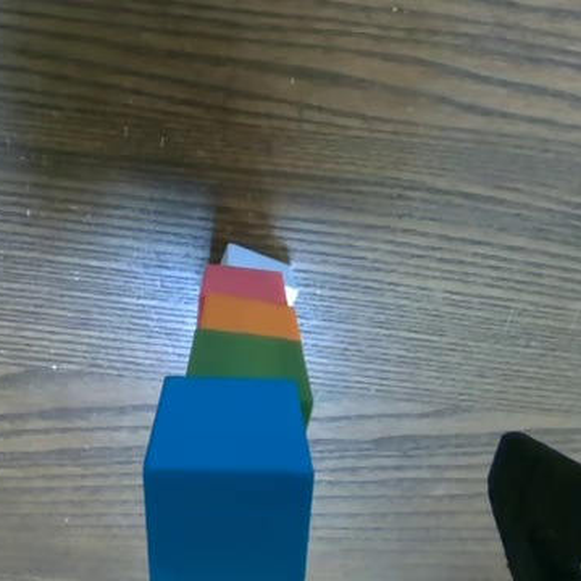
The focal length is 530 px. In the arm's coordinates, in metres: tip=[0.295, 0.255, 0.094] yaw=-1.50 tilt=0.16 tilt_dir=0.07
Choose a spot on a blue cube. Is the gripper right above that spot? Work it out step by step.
Blue cube: pixel (228, 431)
Where the gripper would land: (234, 458)
Offset right in the picture ≈ -0.001 m
Offset up in the picture ≈ 0.009 m
Picture right, in the arm's axes = (cos(yaw), sin(yaw)) = (cos(-1.50), sin(-1.50)) = (0.071, -0.997)
Picture up, in the arm's axes = (-sin(yaw), cos(yaw)) = (0.997, 0.071)
Move = offset right · picture right + offset up · picture up = -0.001 · (0.071, -0.997) + 0.009 · (0.997, 0.071) = (0.009, 0.002) m
Goal = tip + move = (0.295, 0.255) + (0.009, 0.002) = (0.304, 0.257) m
Distance to move = √(0.009² + 0.002²) = 0.009 m
Lined up (within 0.02 m)? 0.009 < 0.02, so yes
